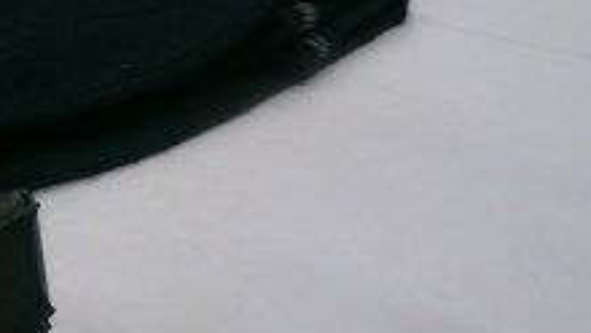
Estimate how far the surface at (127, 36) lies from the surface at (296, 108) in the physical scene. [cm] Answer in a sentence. The direct distance between the surface at (296, 108) and the surface at (127, 36) works out to 8.2 cm.
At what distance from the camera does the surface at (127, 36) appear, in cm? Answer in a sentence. Along the camera's viewing axis, the surface at (127, 36) is 25.8 cm out.
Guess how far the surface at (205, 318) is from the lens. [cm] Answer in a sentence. Relative to the camera, the surface at (205, 318) sits at a depth of 16.5 cm.
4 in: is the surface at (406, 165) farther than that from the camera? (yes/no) Yes
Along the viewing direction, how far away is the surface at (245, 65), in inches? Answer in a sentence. The surface at (245, 65) has a depth from the camera of 10.1 in.
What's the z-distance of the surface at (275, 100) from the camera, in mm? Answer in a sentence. In this image, the depth of the surface at (275, 100) is roughly 258 mm.
